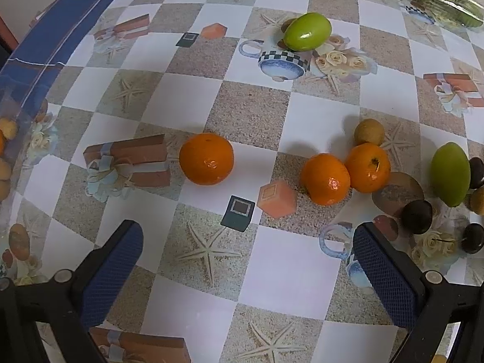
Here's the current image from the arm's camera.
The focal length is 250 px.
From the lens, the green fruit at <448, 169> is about 15 cm away.
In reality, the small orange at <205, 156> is 4 cm wide.
